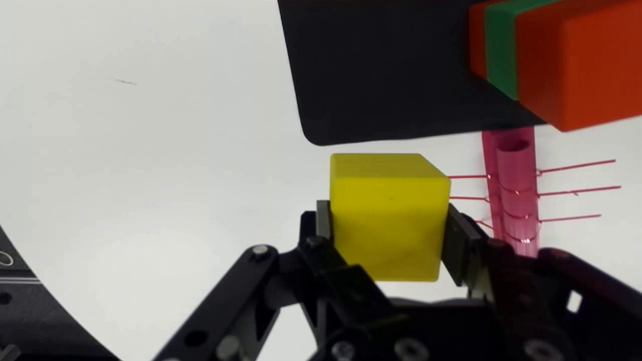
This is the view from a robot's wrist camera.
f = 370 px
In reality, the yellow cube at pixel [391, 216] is 48 millimetres wide.
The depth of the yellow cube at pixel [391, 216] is 156 millimetres.
